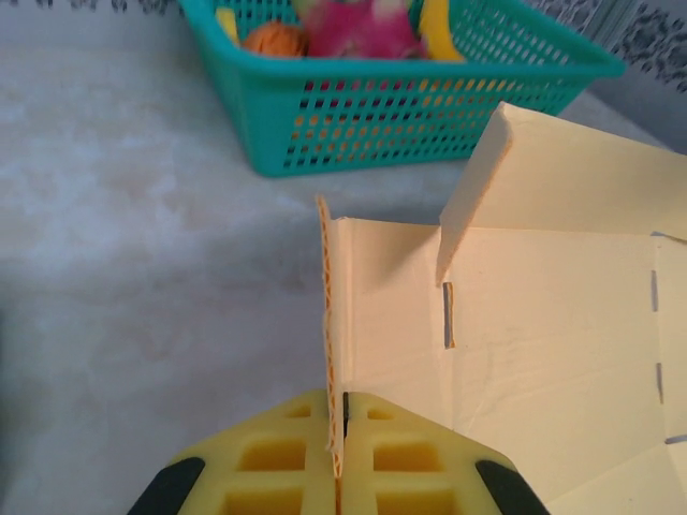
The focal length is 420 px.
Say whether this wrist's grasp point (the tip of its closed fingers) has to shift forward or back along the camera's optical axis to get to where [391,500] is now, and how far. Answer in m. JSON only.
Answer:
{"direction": "back", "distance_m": 0.036}

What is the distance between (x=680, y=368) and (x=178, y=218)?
0.964 feet

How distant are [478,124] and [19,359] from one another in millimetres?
349

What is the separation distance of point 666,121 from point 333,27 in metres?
0.538

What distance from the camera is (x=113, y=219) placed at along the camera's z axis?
0.266 metres

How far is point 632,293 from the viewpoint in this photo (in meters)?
0.188

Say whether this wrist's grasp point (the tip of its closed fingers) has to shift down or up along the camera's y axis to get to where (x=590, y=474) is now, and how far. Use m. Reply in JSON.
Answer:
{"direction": "down", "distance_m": 0.050}

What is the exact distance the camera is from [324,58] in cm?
34.1

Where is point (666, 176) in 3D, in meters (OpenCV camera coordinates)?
(0.129, -0.033, 0.164)

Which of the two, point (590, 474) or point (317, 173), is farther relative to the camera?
point (317, 173)

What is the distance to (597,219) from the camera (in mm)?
169

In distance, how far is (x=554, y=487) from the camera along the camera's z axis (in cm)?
15.2

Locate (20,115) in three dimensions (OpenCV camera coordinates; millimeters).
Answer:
(-239, -111, 316)

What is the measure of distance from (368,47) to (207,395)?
0.274m

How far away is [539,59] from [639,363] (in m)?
0.344

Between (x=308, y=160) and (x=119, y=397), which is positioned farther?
(x=308, y=160)

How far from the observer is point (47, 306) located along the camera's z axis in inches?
8.55

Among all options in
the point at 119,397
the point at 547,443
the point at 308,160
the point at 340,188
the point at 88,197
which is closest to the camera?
the point at 547,443

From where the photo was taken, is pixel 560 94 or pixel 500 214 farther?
pixel 560 94

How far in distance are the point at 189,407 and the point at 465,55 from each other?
47.4 cm

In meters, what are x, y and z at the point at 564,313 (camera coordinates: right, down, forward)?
(0.088, 0.020, 0.161)

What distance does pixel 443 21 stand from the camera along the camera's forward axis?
425 mm

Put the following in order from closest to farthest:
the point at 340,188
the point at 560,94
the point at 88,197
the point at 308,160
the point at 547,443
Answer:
the point at 547,443 → the point at 88,197 → the point at 308,160 → the point at 340,188 → the point at 560,94

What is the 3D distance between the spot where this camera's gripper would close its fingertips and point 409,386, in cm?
3.1

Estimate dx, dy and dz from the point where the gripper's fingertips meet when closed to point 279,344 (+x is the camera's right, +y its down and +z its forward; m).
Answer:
(-0.032, 0.011, 0.136)

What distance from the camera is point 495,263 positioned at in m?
0.143

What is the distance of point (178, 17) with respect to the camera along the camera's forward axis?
41.7 cm
